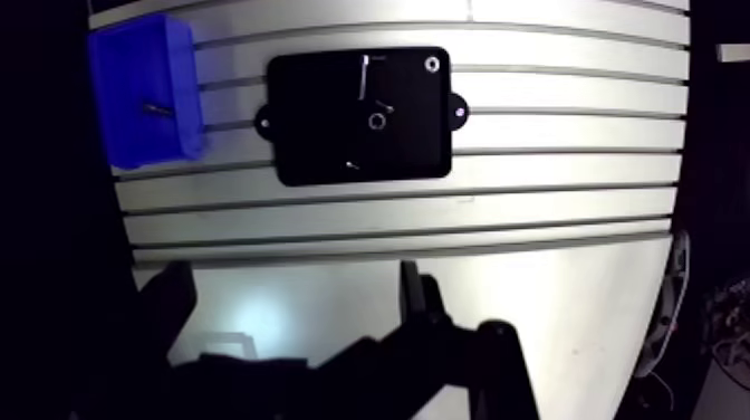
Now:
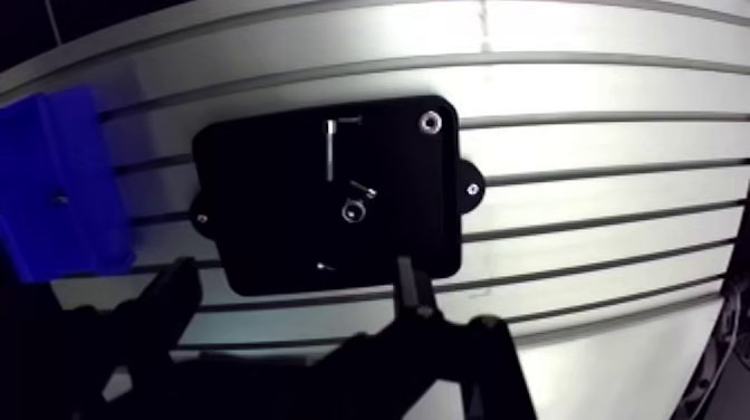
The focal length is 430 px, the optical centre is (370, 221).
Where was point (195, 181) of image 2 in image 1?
[263, 97]
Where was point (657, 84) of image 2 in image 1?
[597, 50]
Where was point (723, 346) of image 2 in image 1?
[678, 283]
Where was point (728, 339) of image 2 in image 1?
[681, 274]
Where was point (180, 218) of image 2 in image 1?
[247, 126]
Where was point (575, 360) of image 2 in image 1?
[548, 270]
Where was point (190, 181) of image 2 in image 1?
[258, 97]
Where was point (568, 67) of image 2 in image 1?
[528, 34]
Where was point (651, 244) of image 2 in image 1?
[602, 175]
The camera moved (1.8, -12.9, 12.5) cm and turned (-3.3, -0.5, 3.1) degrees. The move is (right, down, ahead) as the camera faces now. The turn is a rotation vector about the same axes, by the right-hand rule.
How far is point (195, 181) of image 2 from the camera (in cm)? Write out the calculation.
Match in image 1: (263, 97)
Lens distortion: too large to triangulate
Depth by eye ≈ 33.5 cm
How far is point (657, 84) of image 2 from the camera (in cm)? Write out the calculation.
Match in image 1: (597, 50)
Lens distortion: too large to triangulate
Depth by eye ≈ 30.0 cm
